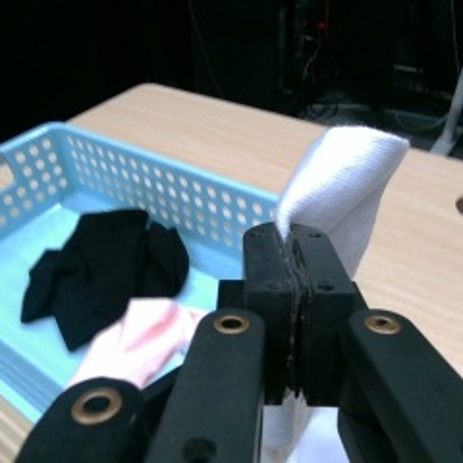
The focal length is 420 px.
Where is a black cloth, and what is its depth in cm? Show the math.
Position in the image: (105, 265)
Edges: (22, 313), (176, 229)
Apparent span = sqrt((176 - 22)**2 + (313 - 229)**2) = 175 px
Actual span ~ 14.3 cm
Distance from the camera = focal length * actual span / apparent span = 420 * 14.3 / 175 = 34.3 cm
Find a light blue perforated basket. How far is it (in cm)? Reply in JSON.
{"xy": [81, 163], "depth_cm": 43.3}
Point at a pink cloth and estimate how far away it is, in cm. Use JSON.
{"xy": [139, 340], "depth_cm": 29.8}
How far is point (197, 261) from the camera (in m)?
0.382
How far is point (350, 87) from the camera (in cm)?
191.6
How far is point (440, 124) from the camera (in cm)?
182.5
